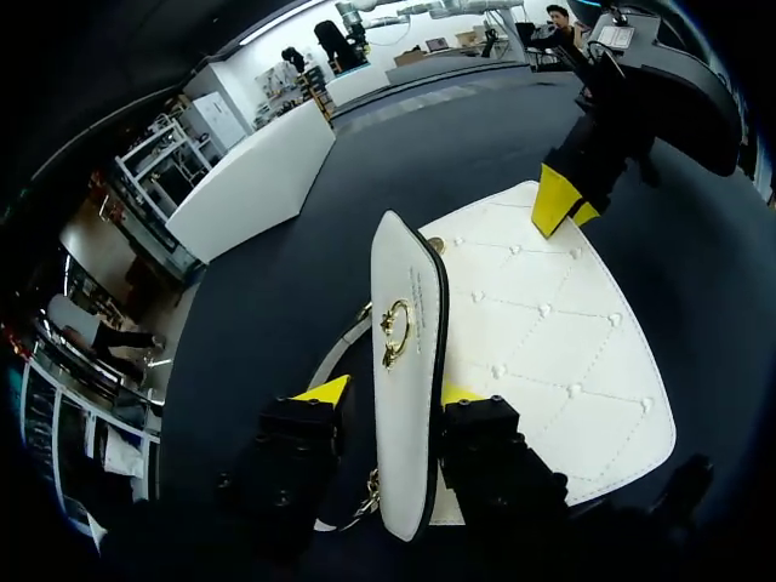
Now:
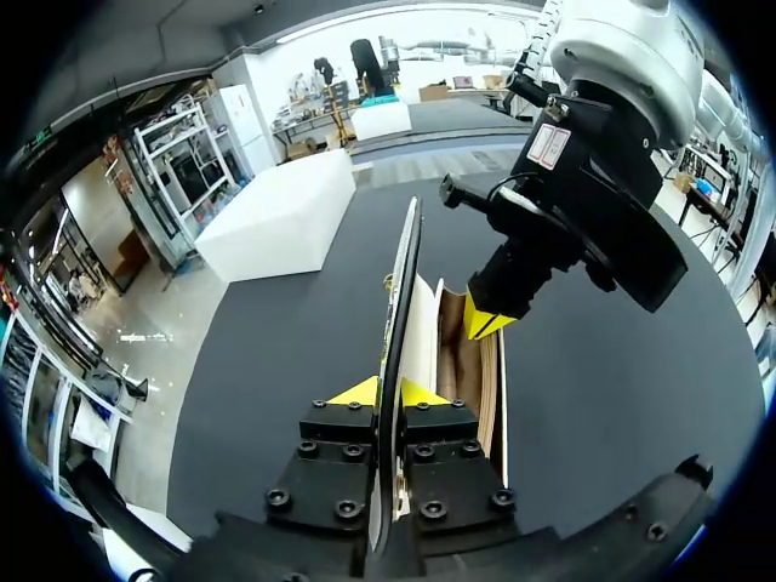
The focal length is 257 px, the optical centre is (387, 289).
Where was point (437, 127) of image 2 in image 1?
[415, 77]
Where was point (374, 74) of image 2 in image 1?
[345, 53]
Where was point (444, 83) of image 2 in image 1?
[418, 48]
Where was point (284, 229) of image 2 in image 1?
[248, 176]
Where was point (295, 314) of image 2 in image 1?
[271, 268]
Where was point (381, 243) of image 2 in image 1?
[366, 172]
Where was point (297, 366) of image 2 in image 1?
[271, 327]
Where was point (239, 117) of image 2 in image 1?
[218, 122]
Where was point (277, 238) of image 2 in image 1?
[243, 189]
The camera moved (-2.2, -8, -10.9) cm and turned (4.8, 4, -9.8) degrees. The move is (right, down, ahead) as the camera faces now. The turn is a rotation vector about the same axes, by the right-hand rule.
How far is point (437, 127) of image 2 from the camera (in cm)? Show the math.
Same point in image 1: (415, 77)
Lens distortion: too large to triangulate
Depth by eye ≈ 121.6 cm
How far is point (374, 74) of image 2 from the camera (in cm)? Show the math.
Same point in image 1: (345, 53)
Lens distortion: too large to triangulate
Depth by eye ≈ 302.4 cm
